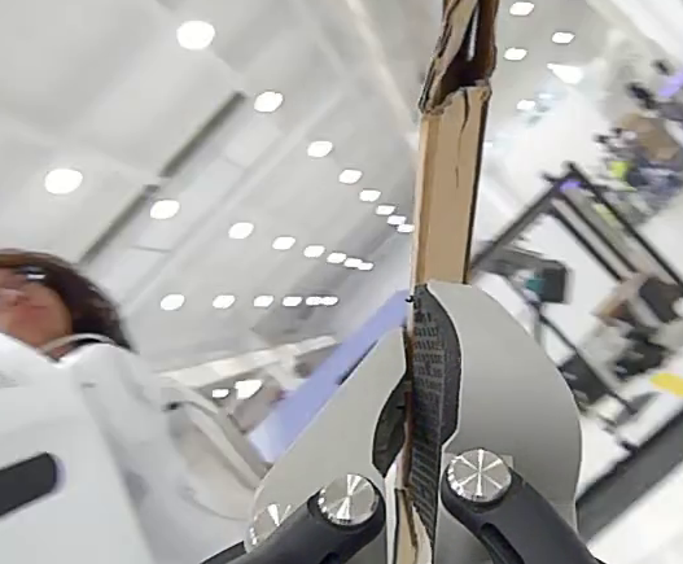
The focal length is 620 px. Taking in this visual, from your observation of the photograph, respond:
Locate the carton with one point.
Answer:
[454,169]

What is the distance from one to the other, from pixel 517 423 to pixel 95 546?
1.098 feet

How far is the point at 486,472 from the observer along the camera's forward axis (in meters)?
0.085

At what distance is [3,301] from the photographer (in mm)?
1049

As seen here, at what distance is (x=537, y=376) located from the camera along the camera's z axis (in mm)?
102

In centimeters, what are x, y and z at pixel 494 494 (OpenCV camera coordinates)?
(1.9, 2.9, 8.1)

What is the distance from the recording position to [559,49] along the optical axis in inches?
221.37

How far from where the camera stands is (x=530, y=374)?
0.335ft

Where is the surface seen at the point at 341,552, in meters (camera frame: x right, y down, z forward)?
(-0.001, 0.036, 0.081)

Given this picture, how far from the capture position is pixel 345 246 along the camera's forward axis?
20.128 feet

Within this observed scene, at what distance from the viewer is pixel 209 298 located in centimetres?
629.3

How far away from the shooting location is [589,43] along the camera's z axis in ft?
18.235
